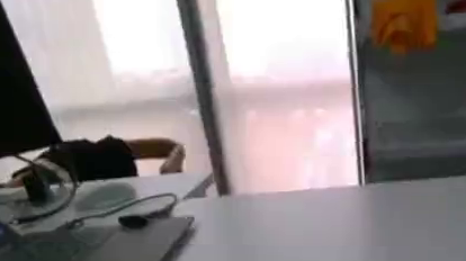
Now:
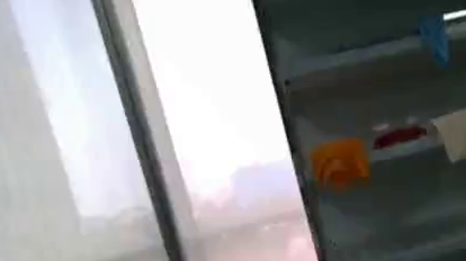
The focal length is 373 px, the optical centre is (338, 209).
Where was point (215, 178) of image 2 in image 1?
[257, 28]
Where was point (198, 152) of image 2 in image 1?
out of view
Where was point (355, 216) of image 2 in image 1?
[403, 97]
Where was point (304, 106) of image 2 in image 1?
out of view
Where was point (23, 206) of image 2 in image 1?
[53, 26]
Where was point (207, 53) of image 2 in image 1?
out of view
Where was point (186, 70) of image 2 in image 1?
out of view
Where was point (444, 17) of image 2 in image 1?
out of view
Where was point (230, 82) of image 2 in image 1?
out of view
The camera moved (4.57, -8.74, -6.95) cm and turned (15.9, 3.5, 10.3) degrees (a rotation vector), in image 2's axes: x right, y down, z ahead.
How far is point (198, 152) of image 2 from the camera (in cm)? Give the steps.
Same point in image 1: out of view, so can't triangulate
Depth ≈ 176.8 cm
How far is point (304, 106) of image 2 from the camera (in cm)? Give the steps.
Same point in image 1: out of view, so can't triangulate
Depth ≈ 158.8 cm
